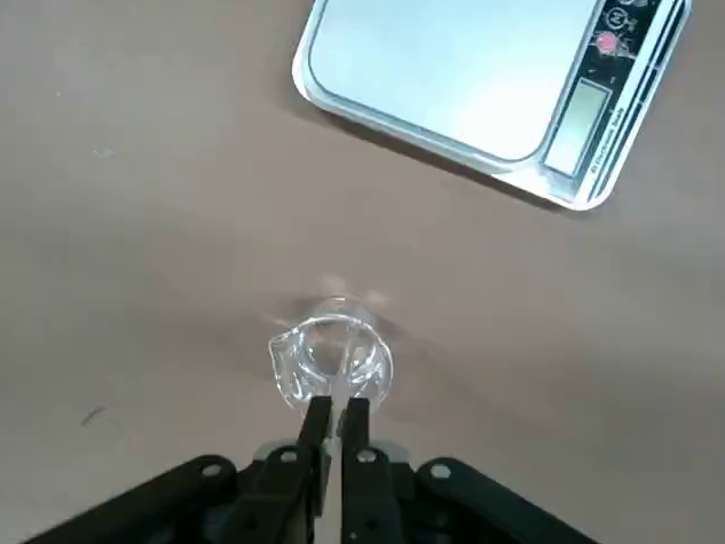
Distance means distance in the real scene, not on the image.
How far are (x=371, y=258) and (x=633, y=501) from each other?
0.26 meters

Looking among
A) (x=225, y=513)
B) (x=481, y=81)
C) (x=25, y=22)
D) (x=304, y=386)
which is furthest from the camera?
(x=25, y=22)

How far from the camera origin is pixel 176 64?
0.28m

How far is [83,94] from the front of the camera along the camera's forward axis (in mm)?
276

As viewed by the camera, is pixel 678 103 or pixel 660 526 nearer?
pixel 678 103

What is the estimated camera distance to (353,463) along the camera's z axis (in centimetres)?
10.6

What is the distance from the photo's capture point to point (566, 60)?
0.25 m

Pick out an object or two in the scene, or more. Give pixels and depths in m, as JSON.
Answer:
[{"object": "balance", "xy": [489, 77], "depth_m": 0.246}]

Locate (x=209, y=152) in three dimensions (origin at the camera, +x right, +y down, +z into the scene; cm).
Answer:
(-9.7, -7.5, 28.1)

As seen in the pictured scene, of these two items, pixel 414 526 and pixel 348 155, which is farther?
pixel 348 155

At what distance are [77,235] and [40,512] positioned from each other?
0.20 m

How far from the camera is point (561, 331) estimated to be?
0.972 feet

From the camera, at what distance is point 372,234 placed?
288mm

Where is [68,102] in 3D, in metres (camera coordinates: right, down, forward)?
(-0.183, -0.106, 0.276)

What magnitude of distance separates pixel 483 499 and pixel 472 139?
20.4 centimetres

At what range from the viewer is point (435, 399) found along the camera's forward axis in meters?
0.30

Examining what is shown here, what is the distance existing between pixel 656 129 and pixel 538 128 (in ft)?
0.32

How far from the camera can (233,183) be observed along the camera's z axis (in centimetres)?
28.3
